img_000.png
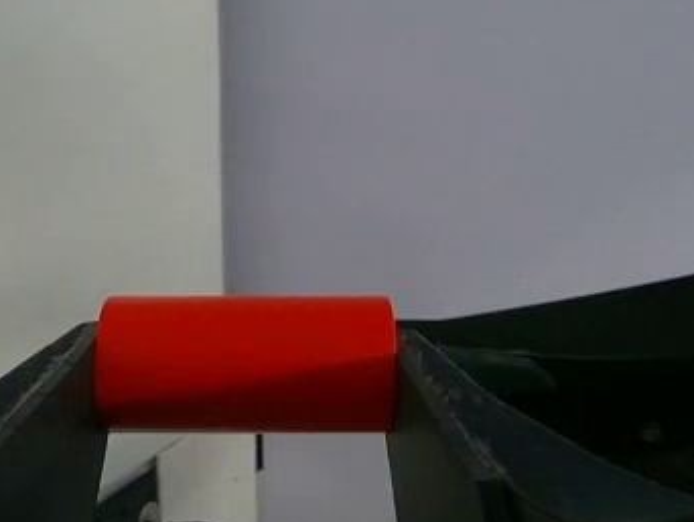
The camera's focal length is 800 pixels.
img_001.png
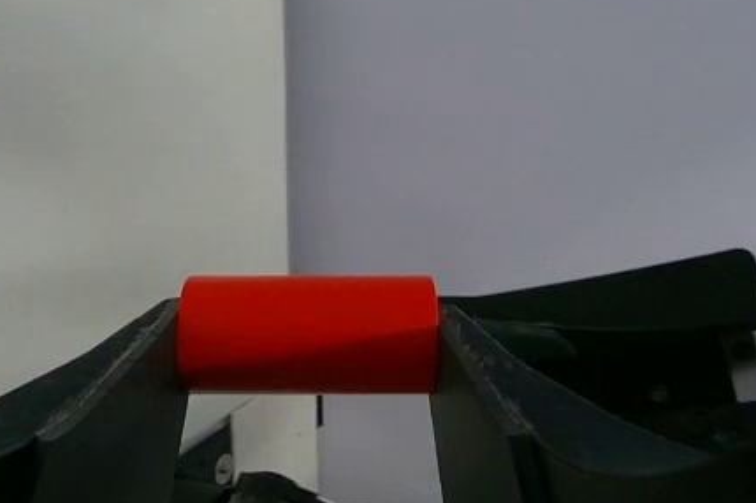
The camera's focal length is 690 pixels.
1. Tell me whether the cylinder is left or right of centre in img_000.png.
left
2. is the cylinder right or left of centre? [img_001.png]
left
